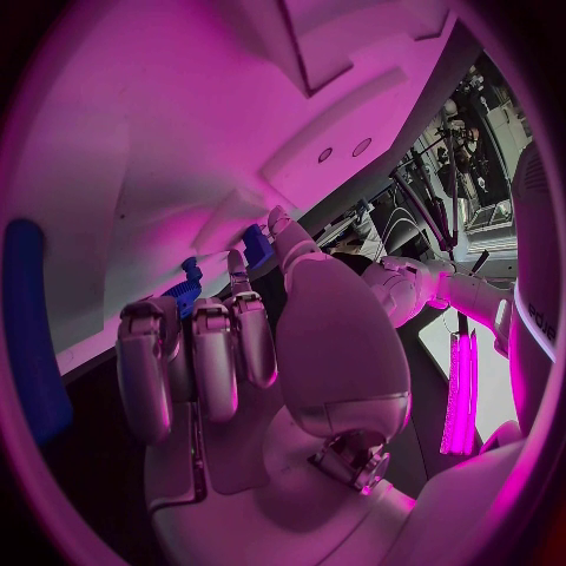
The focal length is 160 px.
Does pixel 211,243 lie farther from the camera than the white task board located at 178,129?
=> Yes
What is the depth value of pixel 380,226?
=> Pixel 380,226 is at a depth of 115.1 centimeters.
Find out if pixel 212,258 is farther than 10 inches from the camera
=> No
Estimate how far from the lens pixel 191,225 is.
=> The depth of pixel 191,225 is 8.8 centimeters.
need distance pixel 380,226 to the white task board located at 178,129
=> The estimated distance from the white task board located at 178,129 to pixel 380,226 is 146.3 centimeters.
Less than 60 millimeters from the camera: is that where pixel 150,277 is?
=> No
